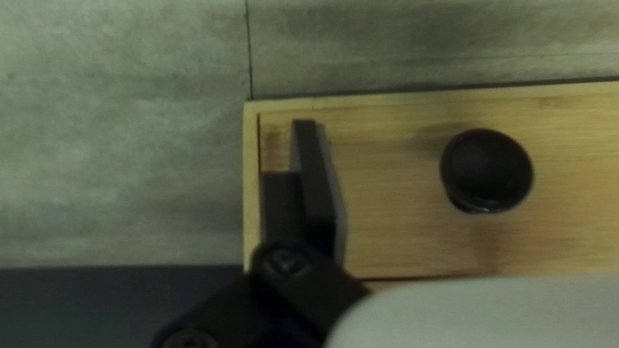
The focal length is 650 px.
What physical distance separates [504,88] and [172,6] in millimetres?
134

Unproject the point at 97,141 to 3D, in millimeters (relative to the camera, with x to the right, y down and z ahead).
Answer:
(-101, -15, 302)

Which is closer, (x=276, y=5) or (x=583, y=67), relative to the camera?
(x=276, y=5)

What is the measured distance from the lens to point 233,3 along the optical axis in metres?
0.210

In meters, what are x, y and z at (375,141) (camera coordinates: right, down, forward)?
(0.024, -0.013, 0.250)

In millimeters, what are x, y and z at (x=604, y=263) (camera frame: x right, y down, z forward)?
(96, 29, 232)

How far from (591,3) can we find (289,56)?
104 millimetres

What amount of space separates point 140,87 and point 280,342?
0.576ft

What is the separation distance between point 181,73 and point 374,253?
3.91 inches

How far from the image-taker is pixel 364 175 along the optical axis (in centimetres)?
24.3

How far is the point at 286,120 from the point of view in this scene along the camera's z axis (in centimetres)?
26.0

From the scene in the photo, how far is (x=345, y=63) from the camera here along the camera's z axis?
9.91 inches

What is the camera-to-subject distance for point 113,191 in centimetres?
36.6

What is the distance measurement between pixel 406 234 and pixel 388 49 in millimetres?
68

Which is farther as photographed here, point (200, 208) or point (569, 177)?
point (200, 208)

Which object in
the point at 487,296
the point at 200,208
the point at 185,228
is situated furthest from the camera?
the point at 185,228

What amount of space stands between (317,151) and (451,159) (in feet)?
0.361

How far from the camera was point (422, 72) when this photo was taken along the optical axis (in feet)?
0.865

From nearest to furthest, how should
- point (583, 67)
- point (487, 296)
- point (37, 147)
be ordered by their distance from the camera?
point (487, 296)
point (583, 67)
point (37, 147)

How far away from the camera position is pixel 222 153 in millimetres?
324

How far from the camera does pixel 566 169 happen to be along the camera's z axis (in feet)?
0.813

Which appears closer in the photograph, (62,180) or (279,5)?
(279,5)

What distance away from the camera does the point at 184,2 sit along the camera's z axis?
207 mm
